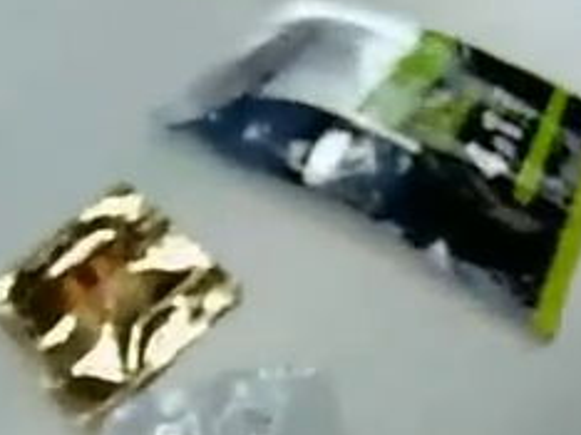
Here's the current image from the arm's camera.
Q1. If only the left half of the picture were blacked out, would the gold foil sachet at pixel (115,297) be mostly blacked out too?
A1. yes

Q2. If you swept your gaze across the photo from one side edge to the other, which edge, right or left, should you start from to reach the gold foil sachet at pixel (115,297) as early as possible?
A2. left

